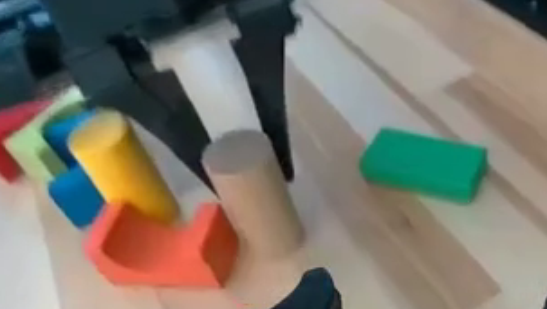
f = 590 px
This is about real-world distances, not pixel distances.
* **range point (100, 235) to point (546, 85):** 25.3 cm
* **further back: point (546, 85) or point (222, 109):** point (222, 109)
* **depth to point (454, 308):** 23.9 cm
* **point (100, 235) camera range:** 28.8 cm
